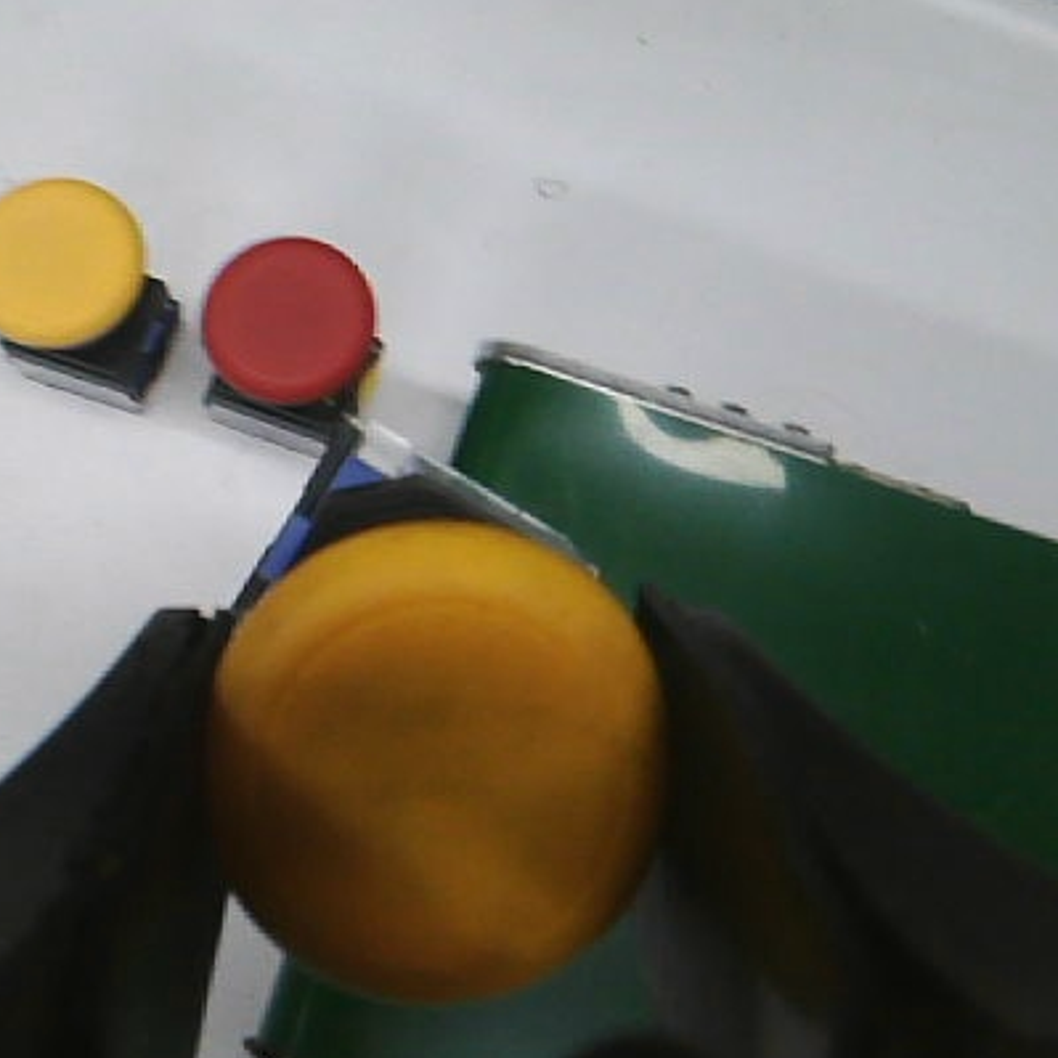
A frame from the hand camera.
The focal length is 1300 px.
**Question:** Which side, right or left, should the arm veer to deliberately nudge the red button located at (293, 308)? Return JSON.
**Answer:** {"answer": "left"}

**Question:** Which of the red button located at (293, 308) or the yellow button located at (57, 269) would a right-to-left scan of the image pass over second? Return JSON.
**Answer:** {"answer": "the yellow button"}

